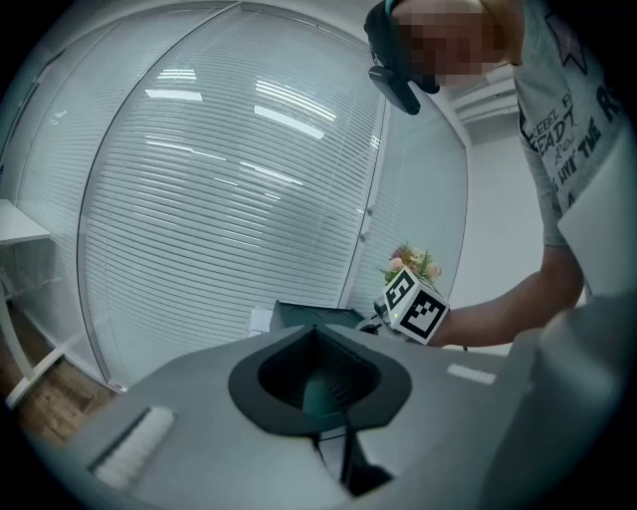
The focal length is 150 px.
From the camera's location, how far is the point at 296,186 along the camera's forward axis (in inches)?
18.70

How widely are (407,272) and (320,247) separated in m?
0.36

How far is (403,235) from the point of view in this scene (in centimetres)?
68.4

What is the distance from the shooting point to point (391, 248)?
0.66 meters

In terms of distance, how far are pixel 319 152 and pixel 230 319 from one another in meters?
0.67

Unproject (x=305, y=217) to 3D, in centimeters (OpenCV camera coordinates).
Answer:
(-4.4, -12.4, 50.1)

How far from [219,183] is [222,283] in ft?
1.02

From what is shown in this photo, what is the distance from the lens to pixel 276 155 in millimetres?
434

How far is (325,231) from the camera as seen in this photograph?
536 millimetres

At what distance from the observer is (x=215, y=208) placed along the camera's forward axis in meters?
0.39

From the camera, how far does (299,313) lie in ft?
1.13

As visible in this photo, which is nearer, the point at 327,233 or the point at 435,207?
the point at 327,233

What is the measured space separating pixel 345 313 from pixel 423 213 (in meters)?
0.72

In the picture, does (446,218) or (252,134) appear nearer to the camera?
(252,134)

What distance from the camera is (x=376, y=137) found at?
0.56m

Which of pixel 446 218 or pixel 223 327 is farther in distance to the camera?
pixel 446 218

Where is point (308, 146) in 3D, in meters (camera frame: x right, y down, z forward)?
(-0.035, -0.380, 0.467)

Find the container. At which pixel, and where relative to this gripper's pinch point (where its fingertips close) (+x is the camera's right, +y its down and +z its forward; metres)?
(299, 315), offset (-0.052, 0.091, 0.227)
